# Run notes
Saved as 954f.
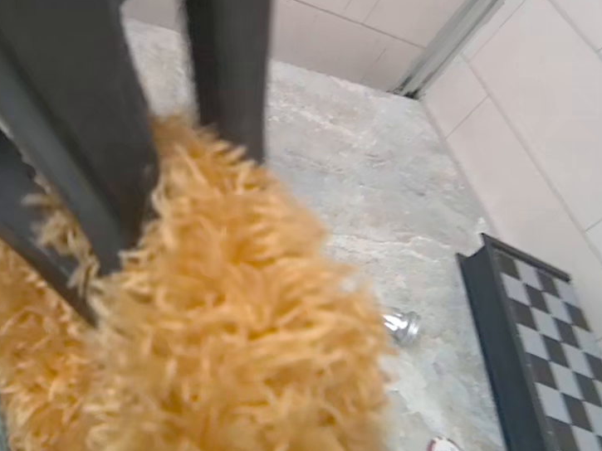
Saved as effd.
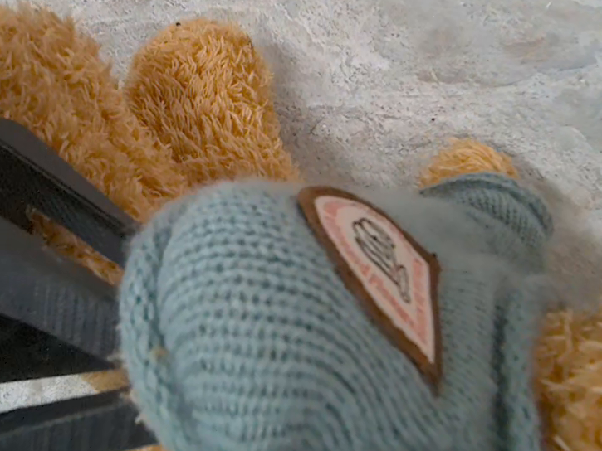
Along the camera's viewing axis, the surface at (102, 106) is 0.173 m out.
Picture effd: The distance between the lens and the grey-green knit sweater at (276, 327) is 0.080 m.
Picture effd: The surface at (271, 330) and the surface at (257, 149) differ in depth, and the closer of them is the surface at (271, 330).
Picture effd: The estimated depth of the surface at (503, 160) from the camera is 0.237 m.
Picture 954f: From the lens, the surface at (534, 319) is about 0.583 m away.
